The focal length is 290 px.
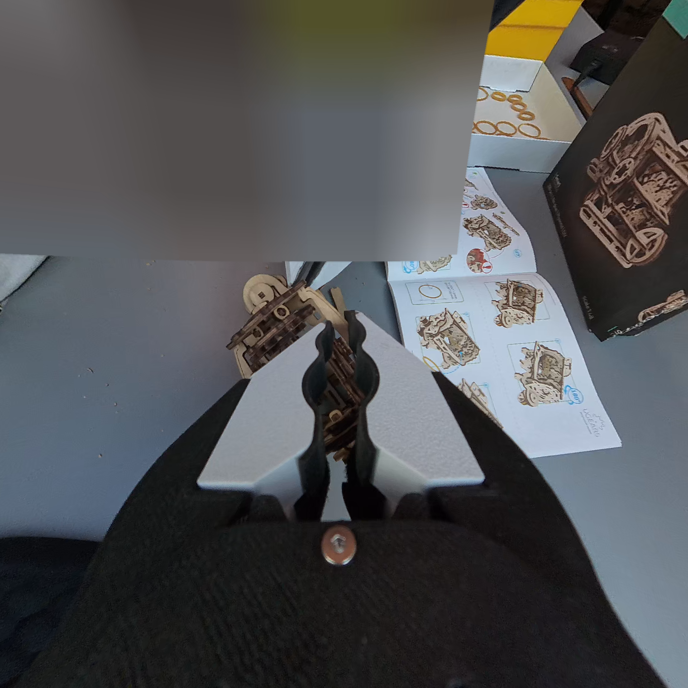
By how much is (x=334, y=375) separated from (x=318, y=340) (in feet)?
0.11

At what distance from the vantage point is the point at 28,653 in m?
0.13

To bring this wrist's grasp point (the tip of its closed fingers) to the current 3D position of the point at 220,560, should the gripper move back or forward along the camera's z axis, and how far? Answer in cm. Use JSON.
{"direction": "back", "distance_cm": 10.5}

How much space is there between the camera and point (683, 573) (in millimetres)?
172

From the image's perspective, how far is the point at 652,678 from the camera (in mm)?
40

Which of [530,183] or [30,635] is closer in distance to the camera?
[30,635]

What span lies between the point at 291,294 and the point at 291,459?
0.294 ft

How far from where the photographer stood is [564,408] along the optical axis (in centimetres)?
21.2

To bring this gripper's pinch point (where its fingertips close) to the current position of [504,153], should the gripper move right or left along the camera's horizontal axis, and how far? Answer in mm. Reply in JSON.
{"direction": "right", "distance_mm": 178}

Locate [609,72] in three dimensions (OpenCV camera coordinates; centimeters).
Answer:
(40.1, -40.9, 43.5)

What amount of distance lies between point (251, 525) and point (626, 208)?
0.32m

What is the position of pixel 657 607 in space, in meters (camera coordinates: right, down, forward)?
(0.178, 0.150, 0.164)

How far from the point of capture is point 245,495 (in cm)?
6.2

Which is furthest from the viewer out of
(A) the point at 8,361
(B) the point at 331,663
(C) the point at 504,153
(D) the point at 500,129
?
(D) the point at 500,129

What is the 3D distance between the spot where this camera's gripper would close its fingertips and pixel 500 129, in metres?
0.39

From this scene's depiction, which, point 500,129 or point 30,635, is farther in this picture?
point 500,129

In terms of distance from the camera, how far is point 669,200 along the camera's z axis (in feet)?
0.62

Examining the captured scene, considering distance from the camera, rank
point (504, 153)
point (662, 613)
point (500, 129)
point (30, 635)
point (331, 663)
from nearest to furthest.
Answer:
point (331, 663) < point (30, 635) < point (662, 613) < point (504, 153) < point (500, 129)

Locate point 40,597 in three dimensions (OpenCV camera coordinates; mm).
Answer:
(-141, 118, 134)

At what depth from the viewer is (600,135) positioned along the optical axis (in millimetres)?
250

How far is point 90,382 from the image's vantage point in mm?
197

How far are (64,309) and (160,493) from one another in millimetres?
241

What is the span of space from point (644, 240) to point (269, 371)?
0.27 m

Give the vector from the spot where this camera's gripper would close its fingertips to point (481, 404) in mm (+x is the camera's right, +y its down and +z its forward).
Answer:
(100, 57, 55)

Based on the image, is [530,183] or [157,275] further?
[530,183]

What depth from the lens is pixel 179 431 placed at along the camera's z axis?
0.19m

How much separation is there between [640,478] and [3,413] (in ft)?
1.38
